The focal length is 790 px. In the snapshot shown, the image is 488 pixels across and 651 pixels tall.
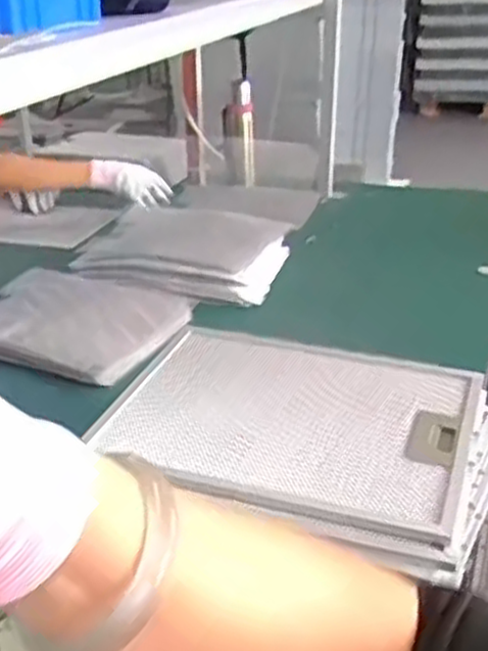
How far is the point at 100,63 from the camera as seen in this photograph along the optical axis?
1.898m

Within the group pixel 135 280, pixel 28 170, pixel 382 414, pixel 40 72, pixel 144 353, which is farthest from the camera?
pixel 40 72

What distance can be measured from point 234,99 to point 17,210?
0.549 metres

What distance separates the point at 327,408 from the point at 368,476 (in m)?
0.085

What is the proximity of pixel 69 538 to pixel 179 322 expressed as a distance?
100.5 cm

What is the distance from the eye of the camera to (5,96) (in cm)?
190.9

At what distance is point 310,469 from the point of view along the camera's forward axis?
2.833ft

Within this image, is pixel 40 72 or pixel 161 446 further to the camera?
pixel 40 72

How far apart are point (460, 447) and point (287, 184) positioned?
52.81 inches

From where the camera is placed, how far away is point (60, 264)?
149.3cm

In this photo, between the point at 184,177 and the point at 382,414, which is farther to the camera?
the point at 184,177

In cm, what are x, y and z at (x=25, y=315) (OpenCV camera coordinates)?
(-35.3, -1.7, 125.9)

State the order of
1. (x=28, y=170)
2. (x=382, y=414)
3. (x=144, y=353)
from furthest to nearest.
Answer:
(x=28, y=170) > (x=144, y=353) > (x=382, y=414)

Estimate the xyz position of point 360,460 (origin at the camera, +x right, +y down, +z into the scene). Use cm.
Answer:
(12.5, 14.5, 84.8)

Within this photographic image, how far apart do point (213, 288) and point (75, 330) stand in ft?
0.793

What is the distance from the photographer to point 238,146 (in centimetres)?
183.6

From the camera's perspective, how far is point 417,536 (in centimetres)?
60.8

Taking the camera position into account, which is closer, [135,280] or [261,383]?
[261,383]

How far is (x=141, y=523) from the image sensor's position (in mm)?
257

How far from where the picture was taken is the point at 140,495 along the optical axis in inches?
10.41

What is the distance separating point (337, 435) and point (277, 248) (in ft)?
2.248

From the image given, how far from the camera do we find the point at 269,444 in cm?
87.3

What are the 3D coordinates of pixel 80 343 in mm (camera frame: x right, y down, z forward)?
(-247, 28, 1178)
